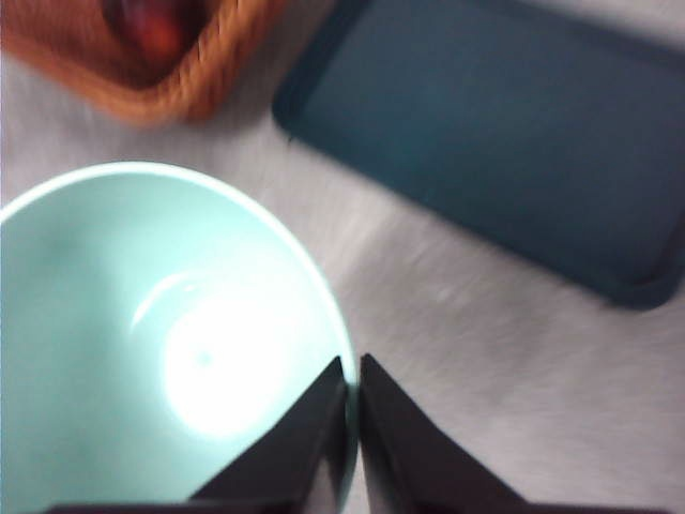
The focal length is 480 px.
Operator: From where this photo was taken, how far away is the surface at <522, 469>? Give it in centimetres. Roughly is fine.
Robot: 25 cm
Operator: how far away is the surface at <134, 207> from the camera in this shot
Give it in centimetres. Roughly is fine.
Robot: 14 cm
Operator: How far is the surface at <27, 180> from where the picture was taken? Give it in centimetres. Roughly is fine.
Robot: 36 cm
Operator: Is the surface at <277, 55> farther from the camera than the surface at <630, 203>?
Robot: yep
